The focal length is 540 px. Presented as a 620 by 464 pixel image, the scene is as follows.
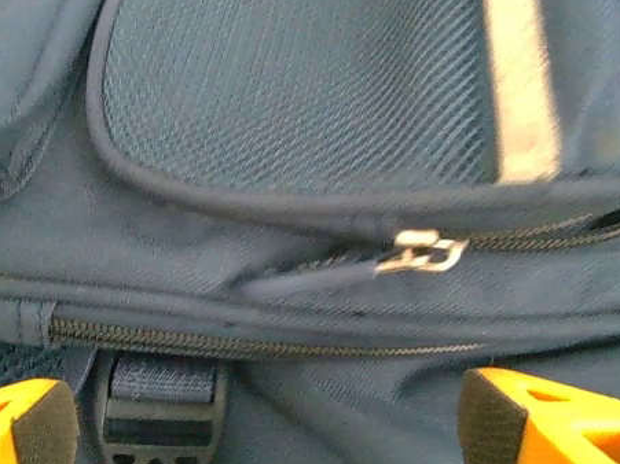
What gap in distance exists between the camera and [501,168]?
102mm

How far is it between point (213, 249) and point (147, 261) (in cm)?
1.5

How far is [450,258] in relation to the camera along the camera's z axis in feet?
0.37

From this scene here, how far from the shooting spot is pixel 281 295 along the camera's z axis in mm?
118

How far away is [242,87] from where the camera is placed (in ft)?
0.39

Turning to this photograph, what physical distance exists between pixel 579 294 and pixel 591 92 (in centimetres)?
5.0

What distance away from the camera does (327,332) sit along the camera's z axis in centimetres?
12.4

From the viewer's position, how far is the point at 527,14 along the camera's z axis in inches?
4.25

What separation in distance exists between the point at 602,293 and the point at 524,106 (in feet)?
0.18

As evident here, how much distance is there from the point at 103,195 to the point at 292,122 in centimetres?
4.7

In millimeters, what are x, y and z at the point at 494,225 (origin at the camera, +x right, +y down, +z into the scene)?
(36, -1, 108)

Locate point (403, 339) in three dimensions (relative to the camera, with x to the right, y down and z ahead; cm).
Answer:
(2.1, 2.4, 12.6)

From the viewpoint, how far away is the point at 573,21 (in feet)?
0.35

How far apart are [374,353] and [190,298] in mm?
46

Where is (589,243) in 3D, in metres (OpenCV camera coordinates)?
(0.063, 0.002, 0.128)

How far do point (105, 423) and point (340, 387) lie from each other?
0.186ft

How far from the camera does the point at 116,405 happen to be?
0.12 metres

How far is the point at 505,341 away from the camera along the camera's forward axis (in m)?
0.13
